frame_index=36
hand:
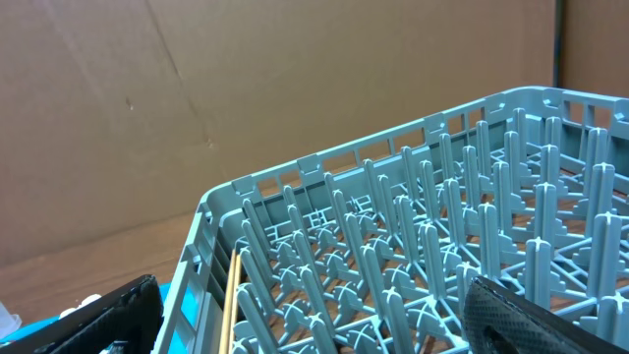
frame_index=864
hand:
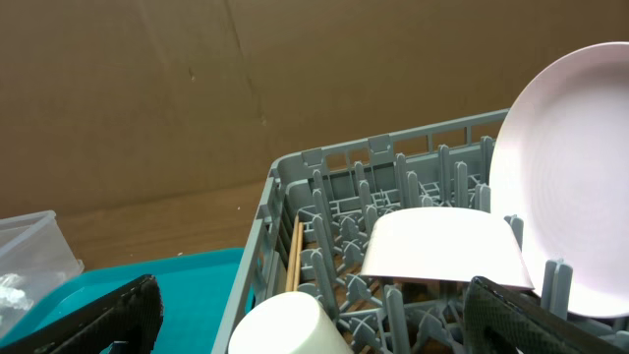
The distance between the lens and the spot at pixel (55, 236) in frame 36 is 64 centimeters.
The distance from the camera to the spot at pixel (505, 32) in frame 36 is 55 centimeters.
